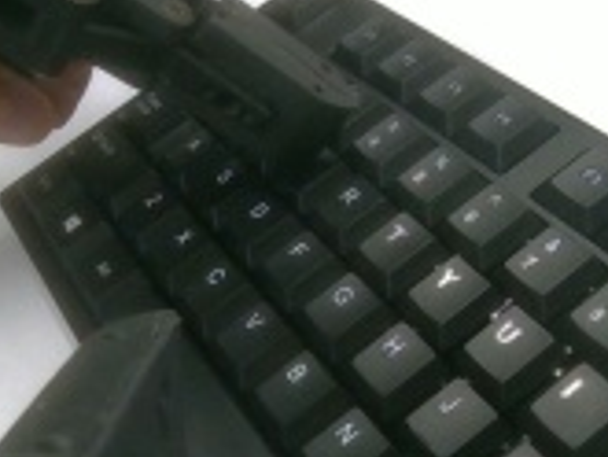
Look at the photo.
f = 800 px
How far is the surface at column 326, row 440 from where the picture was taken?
The camera is 15.6cm from the surface at column 326, row 440.
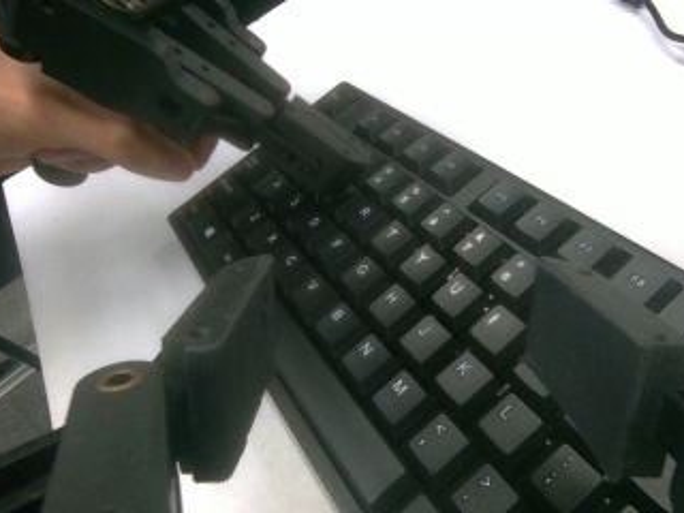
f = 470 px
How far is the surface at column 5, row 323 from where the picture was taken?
The camera is 132.2cm from the surface at column 5, row 323.
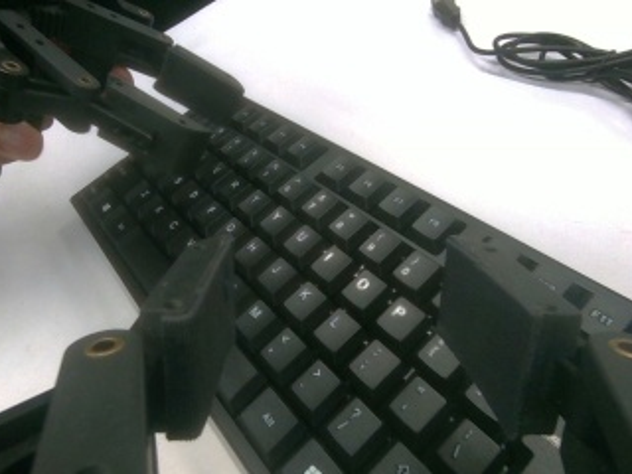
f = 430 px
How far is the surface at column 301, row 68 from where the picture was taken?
The camera is 32.3cm from the surface at column 301, row 68.
